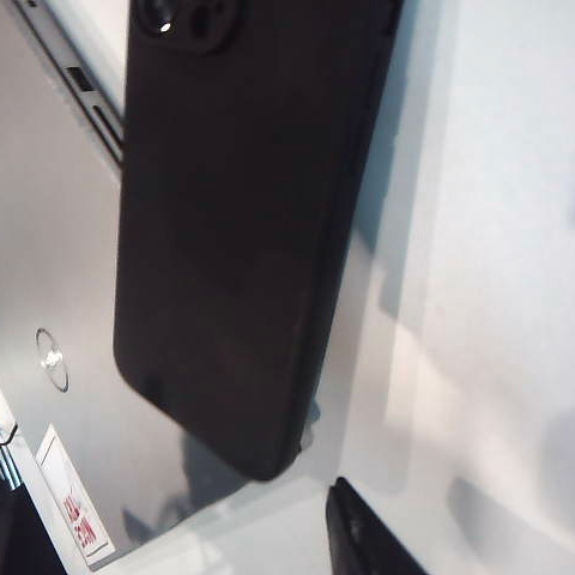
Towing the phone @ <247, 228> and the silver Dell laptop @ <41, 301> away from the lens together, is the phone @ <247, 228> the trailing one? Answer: yes
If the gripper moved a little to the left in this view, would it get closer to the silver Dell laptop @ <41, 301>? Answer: yes
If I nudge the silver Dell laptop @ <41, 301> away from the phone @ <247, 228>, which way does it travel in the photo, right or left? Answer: left
